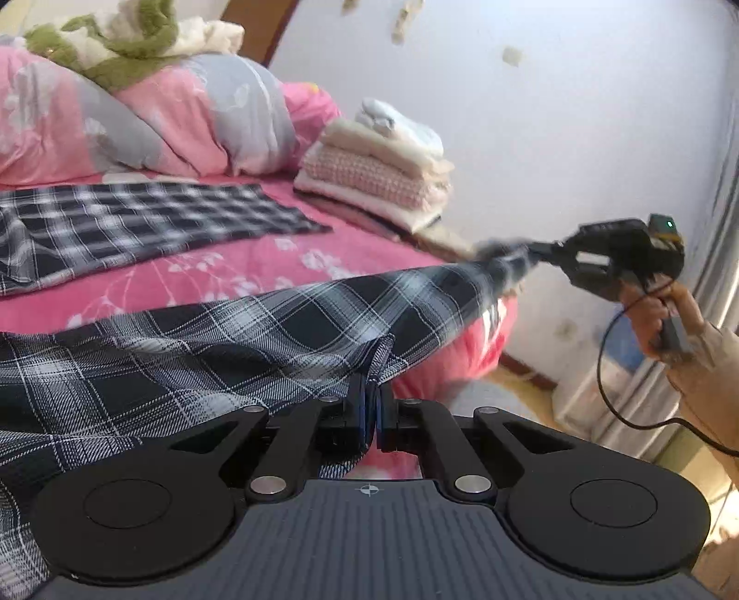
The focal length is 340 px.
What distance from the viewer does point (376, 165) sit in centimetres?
64.6

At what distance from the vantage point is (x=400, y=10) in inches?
54.71

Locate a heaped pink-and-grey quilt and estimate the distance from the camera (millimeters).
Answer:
[153, 119], 429 millimeters

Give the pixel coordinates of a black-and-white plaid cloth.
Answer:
(138, 222)

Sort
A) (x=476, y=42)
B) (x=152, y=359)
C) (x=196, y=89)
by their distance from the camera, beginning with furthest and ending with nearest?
(x=476, y=42), (x=196, y=89), (x=152, y=359)

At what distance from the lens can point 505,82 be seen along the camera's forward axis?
1310 mm

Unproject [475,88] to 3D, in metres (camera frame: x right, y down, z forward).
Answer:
(0.500, -1.027, 1.379)

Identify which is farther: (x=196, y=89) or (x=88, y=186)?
(x=196, y=89)

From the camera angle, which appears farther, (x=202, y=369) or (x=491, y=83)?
(x=491, y=83)

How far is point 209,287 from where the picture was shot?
0.27 m

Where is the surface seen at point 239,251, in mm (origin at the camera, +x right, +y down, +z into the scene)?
(-143, -55, 352)

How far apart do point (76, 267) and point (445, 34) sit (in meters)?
1.87

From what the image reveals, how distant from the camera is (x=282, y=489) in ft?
0.20

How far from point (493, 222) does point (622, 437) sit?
1110 millimetres

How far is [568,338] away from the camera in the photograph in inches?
56.08

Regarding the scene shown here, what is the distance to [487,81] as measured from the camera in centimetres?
134.4

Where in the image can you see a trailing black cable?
[601, 390]

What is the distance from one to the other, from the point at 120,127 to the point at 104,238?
0.26 metres

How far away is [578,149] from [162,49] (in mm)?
1574

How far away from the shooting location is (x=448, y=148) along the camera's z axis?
4.981 feet
